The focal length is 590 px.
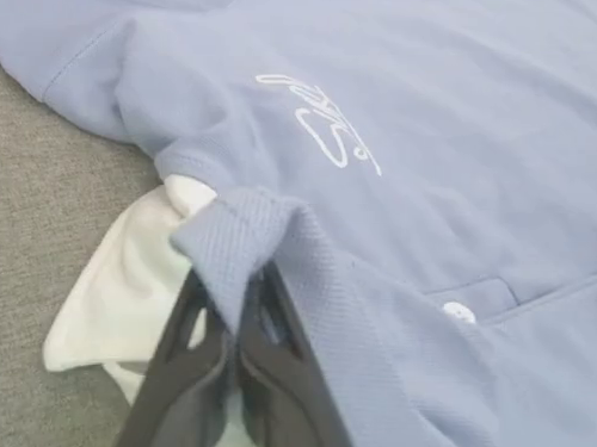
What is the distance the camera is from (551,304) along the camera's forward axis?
0.231m

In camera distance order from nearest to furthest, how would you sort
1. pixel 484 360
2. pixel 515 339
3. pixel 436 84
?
pixel 484 360, pixel 515 339, pixel 436 84

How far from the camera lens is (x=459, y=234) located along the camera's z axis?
245 millimetres

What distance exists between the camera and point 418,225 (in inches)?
9.27

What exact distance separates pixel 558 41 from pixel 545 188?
4.68 inches

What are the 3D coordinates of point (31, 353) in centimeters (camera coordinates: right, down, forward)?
(-8.4, 4.1, 17.2)

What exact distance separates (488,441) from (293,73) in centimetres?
16.6

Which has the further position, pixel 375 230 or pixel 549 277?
pixel 549 277

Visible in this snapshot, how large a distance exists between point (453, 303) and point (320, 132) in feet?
0.265

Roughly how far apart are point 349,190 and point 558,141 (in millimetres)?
137

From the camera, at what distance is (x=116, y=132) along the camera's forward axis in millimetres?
218

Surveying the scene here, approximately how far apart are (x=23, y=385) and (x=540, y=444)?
16.7 cm

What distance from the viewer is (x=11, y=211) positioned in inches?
7.55

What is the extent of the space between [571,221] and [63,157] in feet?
0.726

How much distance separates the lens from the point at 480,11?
34.6 cm

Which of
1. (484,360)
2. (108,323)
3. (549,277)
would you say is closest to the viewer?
(108,323)

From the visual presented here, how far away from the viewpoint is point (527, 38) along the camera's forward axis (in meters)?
0.344

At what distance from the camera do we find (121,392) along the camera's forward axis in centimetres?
17.6

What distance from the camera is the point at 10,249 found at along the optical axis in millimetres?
185

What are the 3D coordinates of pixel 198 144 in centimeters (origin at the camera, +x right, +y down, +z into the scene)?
(-3.3, -2.7, 19.1)

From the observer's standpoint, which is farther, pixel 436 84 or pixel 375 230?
pixel 436 84

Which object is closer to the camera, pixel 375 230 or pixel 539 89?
pixel 375 230

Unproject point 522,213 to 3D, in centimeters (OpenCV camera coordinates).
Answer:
(9.6, -0.4, 26.8)
